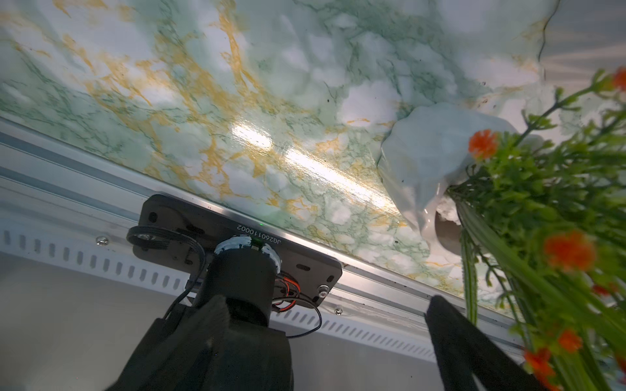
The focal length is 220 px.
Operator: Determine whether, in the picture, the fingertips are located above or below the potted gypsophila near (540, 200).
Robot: Below.
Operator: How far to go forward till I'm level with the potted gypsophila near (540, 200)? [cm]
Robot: 1.5 cm.
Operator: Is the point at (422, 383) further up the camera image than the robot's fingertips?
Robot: No.
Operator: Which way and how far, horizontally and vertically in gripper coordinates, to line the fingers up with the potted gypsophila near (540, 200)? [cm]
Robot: Right by 8.9 cm; up by 4.2 cm.
